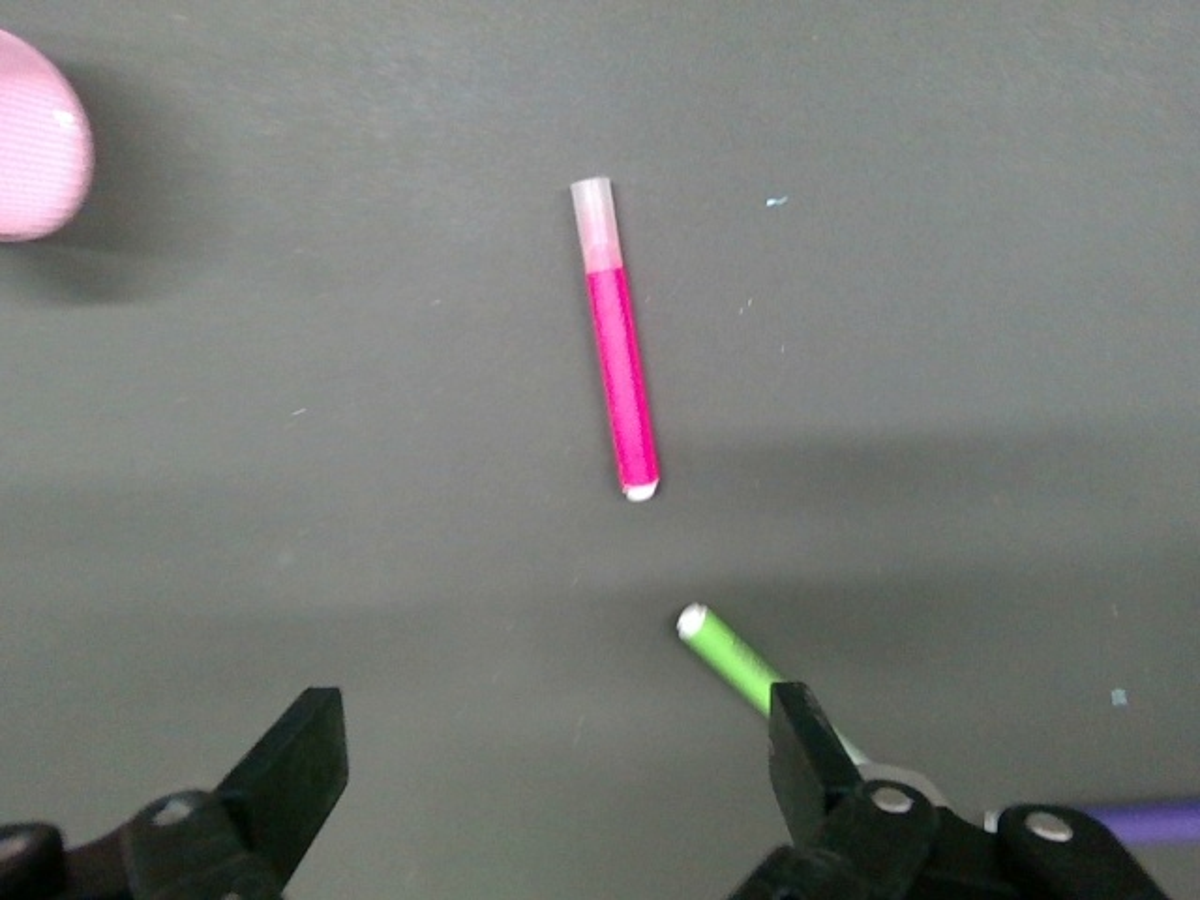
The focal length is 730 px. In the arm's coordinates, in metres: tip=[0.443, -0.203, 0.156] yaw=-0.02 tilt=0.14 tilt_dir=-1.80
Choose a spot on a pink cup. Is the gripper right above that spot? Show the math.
Pink cup: pixel (44, 120)
Going straight down, the gripper lands at: (593, 513)
Error right in the picture ~ -0.202 m
Error up in the picture ~ 0.164 m
Picture right, in the arm's axes = (cos(yaw), sin(yaw)) = (cos(-0.02), sin(-0.02)) = (1.000, -0.020)
Picture up, in the arm's axes = (-sin(yaw), cos(yaw)) = (0.020, 1.000)
Move = error right * picture right + error up * picture up = -0.202 * (1.000, -0.020) + 0.164 * (0.020, 1.000) = (-0.199, 0.168) m
New position = tip + move = (0.443, -0.203) + (-0.199, 0.168) = (0.244, -0.035) m
Length of the move = sqrt((-0.199)**2 + 0.168**2) = 0.260 m
Lined up (within 0.02 m)? 0.260 >= 0.02, so no
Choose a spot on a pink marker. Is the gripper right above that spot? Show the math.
Pink marker: pixel (593, 195)
Going straight down, the gripper lands at: (593, 513)
Error right in the picture ~ 0.002 m
Error up in the picture ~ 0.135 m
Picture right, in the arm's axes = (cos(yaw), sin(yaw)) = (cos(-0.02), sin(-0.02)) = (1.000, -0.020)
Picture up, in the arm's axes = (-sin(yaw), cos(yaw)) = (0.020, 1.000)
Move = error right * picture right + error up * picture up = 0.002 * (1.000, -0.020) + 0.135 * (0.020, 1.000) = (0.005, 0.135) m
New position = tip + move = (0.443, -0.203) + (0.005, 0.135) = (0.448, -0.068) m
Length of the move = sqrt(0.005**2 + 0.135**2) = 0.135 m
Lined up (within 0.02 m)? 0.135 >= 0.02, so no
